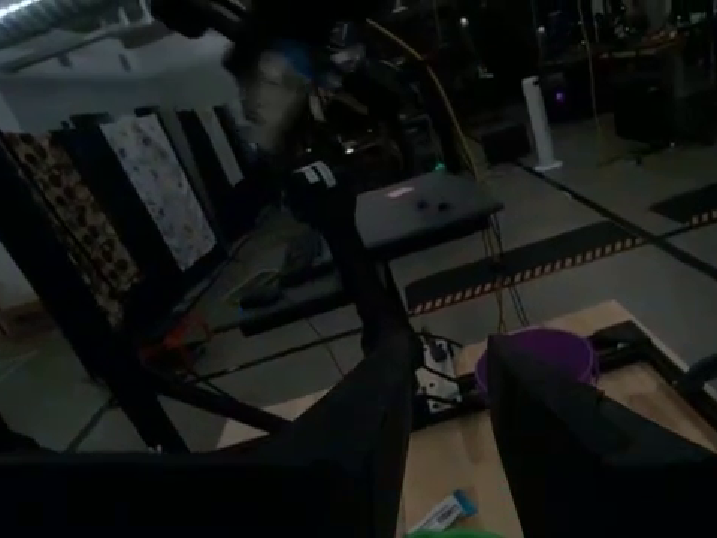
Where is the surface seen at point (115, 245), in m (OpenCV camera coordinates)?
(-1.833, -0.175, 3.860)

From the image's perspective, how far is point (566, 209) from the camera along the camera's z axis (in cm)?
370.2

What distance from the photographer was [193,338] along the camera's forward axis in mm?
3563

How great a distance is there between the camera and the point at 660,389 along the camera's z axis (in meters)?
0.62

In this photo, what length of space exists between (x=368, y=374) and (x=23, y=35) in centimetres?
587.5

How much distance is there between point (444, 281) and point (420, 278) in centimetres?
24.3

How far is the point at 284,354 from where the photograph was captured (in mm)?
3153

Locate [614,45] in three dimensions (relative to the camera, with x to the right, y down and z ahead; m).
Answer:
(2.583, -2.256, 4.639)

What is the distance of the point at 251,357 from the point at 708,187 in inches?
131.76

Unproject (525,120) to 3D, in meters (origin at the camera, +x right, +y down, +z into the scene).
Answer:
(1.784, -1.590, 5.031)

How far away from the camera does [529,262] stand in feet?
10.08

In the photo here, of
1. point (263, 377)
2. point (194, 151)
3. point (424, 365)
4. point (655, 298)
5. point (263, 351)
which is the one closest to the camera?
point (424, 365)

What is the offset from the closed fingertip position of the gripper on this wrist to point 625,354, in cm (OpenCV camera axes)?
(37.8, 11.0, 58.0)

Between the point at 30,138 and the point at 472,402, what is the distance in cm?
380.1

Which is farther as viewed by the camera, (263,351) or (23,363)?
(23,363)

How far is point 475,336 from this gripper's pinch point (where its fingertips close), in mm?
2516

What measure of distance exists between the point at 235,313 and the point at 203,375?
215.5 centimetres

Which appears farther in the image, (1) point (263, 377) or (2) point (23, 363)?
(2) point (23, 363)

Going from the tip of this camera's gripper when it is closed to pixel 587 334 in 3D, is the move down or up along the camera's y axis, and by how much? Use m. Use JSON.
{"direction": "down", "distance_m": 0.090}

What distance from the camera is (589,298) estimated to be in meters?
2.46

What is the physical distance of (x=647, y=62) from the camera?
175.08 inches

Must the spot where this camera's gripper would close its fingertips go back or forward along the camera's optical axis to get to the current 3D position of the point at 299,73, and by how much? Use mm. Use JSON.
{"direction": "forward", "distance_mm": 273}

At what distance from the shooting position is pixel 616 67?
15.203 ft

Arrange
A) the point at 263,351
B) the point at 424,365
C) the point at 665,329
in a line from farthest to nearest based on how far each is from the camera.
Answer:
the point at 263,351 → the point at 665,329 → the point at 424,365

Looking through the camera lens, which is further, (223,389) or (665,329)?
(223,389)

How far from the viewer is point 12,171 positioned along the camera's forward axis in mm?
617

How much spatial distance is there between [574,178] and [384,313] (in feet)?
13.89
